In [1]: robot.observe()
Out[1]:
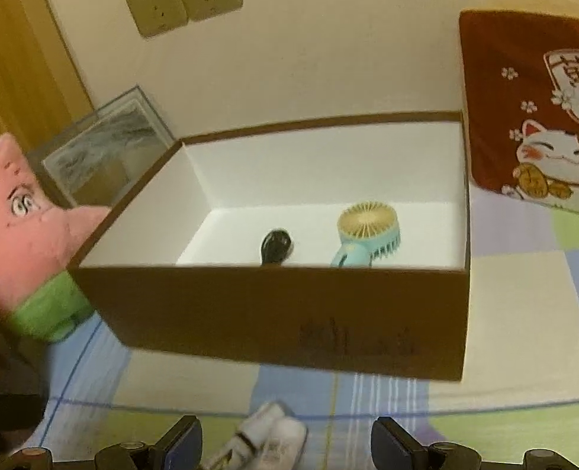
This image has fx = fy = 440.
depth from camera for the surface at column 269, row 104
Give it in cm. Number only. 67
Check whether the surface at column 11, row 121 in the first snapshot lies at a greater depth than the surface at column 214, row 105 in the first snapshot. no
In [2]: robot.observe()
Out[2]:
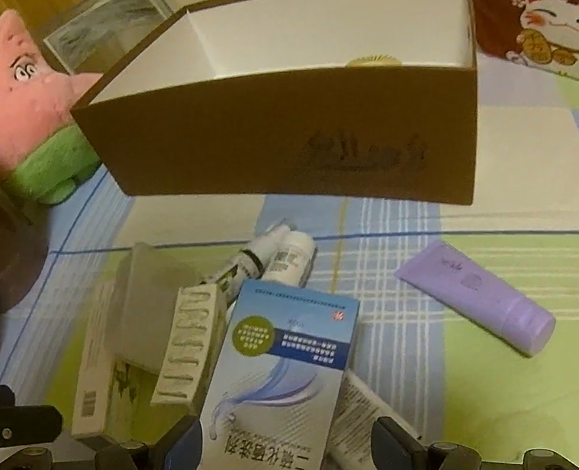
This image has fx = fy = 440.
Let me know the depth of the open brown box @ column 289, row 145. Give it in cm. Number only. 33
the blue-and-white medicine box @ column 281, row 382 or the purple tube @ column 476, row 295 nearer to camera blue-and-white medicine box
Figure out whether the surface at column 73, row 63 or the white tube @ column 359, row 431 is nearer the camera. white tube @ column 359, row 431
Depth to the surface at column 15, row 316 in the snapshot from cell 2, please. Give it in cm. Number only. 38
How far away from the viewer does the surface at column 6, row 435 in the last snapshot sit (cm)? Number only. 15
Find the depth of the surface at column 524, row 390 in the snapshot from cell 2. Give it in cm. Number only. 22
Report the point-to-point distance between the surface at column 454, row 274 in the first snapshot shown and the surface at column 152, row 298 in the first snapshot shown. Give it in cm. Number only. 24
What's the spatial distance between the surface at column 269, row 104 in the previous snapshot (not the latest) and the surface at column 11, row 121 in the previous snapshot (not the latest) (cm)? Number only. 38
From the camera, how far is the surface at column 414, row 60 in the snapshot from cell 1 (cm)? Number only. 58
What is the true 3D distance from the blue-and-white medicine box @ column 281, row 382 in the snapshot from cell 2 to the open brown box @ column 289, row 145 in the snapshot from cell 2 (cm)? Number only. 19
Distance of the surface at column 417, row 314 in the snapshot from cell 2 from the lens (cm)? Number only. 27
